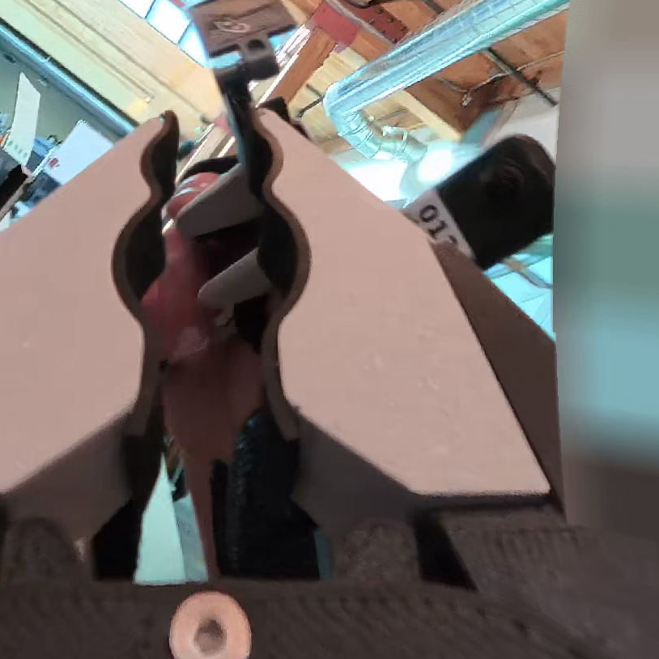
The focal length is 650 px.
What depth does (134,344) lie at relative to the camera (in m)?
0.078

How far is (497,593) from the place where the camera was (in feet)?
0.213

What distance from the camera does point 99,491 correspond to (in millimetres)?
73

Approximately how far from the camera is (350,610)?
58 mm

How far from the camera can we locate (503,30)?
9.200 feet

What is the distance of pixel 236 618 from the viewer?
0.186ft

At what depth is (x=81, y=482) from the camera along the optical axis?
0.228ft
